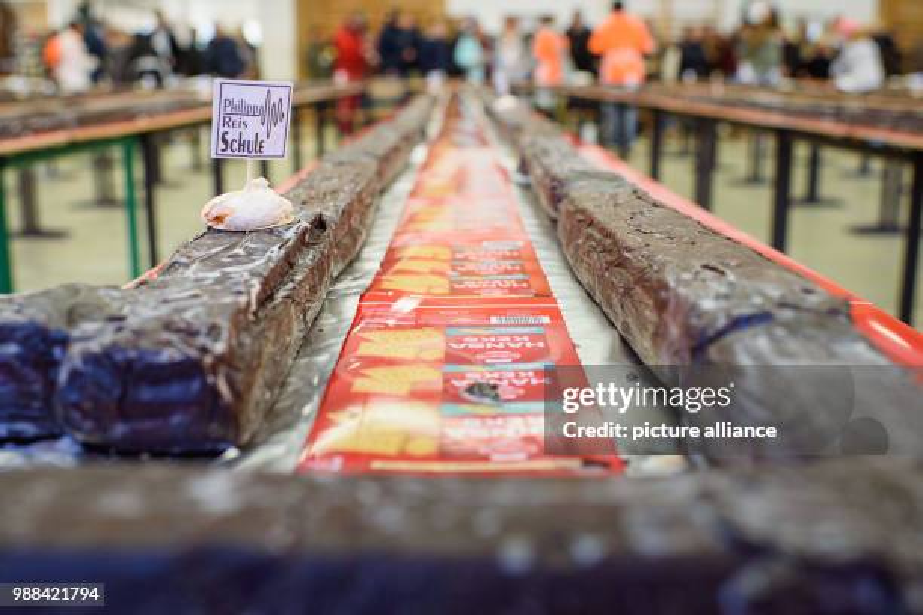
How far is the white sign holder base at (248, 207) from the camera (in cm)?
142.8
